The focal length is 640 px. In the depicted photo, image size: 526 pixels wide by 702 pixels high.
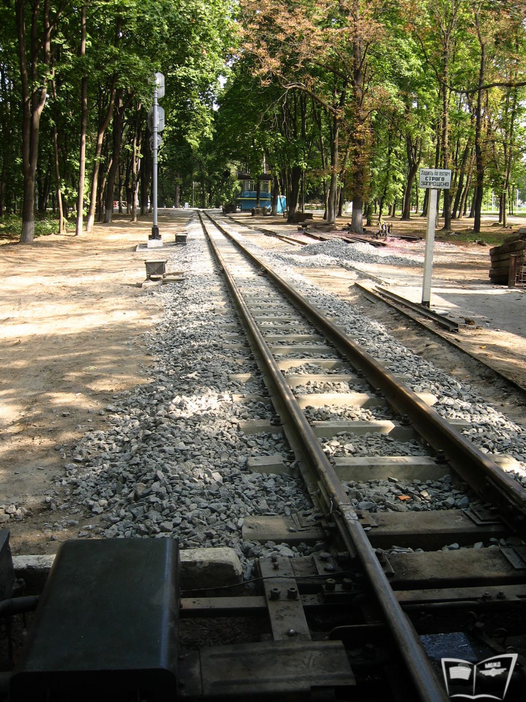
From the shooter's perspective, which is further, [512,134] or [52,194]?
[52,194]

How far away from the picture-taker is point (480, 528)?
359cm

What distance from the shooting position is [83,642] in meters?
2.01

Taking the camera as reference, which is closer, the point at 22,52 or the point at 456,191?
the point at 22,52

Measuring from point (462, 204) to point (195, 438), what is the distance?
55597mm

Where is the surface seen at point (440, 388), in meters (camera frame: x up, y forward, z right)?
(-0.36, 6.32, 1.75)

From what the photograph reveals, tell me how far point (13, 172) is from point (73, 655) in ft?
149

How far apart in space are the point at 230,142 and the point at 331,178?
807 centimetres

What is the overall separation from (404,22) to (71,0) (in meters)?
15.9

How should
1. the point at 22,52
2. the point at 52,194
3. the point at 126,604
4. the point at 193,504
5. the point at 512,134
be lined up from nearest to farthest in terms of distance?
1. the point at 126,604
2. the point at 193,504
3. the point at 22,52
4. the point at 512,134
5. the point at 52,194

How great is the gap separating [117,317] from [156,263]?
395 centimetres

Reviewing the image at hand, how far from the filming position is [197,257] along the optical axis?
19.0 metres

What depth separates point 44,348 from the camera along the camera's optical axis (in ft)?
27.0

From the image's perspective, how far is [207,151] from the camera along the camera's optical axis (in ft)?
210

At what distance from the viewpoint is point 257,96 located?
36.9m

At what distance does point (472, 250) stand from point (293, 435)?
75.1 ft

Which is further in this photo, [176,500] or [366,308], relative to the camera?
[366,308]

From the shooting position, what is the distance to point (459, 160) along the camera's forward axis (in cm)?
5055

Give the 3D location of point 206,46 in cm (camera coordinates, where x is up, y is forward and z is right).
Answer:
(1498, 3154, -280)

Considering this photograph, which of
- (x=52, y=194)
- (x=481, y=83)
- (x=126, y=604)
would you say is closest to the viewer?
(x=126, y=604)

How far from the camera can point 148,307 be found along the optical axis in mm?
10966

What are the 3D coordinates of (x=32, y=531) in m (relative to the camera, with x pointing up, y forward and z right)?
(-1.05, 3.72, -1.34)

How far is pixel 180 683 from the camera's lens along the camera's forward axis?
2.23 metres
